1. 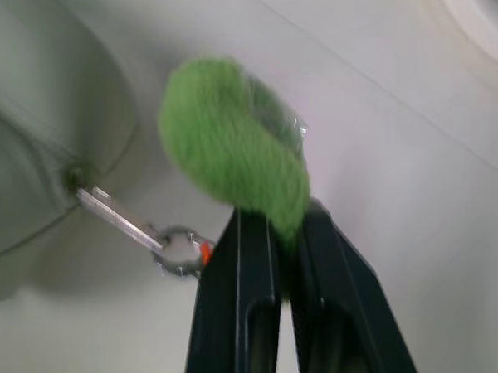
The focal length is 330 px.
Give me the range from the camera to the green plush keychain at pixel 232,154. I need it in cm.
6.8 cm
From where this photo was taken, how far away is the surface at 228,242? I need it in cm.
6.5 cm
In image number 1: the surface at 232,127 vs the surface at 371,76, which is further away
The surface at 371,76
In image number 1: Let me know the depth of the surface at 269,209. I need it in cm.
6.9 cm
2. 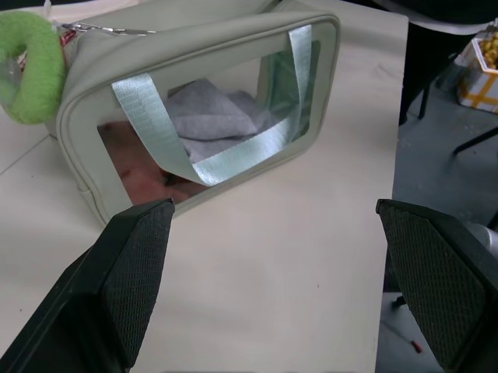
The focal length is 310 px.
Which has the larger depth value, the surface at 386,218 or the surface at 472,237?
The surface at 386,218
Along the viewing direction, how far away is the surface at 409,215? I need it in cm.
8.5 cm
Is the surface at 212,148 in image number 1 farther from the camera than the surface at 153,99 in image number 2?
No
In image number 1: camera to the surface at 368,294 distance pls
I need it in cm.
6.3 cm
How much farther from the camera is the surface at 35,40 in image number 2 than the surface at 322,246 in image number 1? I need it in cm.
11.3 cm
